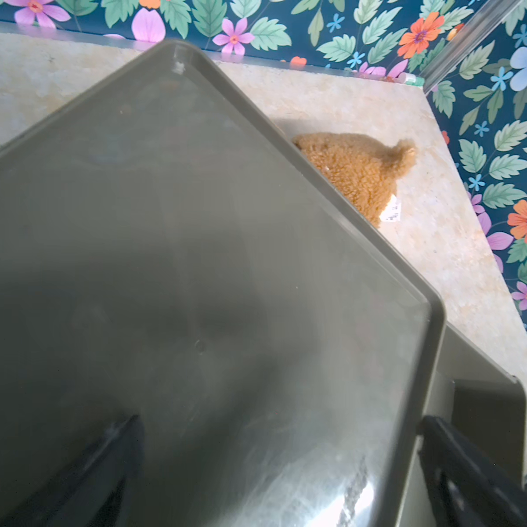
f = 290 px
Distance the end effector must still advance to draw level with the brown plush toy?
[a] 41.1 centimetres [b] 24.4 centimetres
b

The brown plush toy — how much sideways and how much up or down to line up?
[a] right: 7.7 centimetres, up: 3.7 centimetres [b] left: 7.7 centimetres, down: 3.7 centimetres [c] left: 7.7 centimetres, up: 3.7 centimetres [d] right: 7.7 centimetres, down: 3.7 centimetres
a

